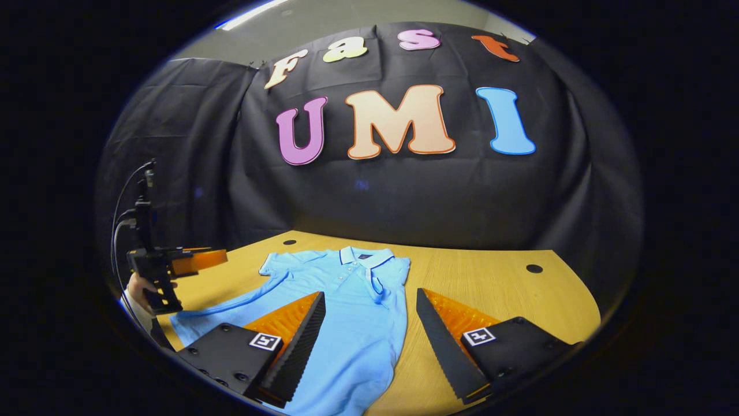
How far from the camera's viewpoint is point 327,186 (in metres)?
0.703

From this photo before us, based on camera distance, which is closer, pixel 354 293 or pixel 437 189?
pixel 354 293

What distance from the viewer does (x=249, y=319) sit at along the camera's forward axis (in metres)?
0.243

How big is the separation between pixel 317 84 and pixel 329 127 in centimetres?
28.3

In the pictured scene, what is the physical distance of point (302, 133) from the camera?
2.185 feet

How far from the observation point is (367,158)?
0.619m

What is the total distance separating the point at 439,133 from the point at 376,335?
62.1 centimetres

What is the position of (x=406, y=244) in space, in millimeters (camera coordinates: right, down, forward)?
(129, 130, 652)

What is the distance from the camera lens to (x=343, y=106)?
593 mm

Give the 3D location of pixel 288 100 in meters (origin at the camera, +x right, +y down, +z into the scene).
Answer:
(-0.389, -0.606, 0.649)

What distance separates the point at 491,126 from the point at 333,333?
2.395ft

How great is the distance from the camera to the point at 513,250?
49.7 cm

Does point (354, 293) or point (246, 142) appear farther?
point (246, 142)

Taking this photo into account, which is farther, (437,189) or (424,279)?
(437,189)

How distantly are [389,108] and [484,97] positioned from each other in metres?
0.343

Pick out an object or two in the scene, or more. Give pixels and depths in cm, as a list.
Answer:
- shirt [352, 312]: 30.8 cm
- worktop [508, 300]: 26.1 cm

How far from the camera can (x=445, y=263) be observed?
18.86 inches

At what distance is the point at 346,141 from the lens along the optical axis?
2.061 feet
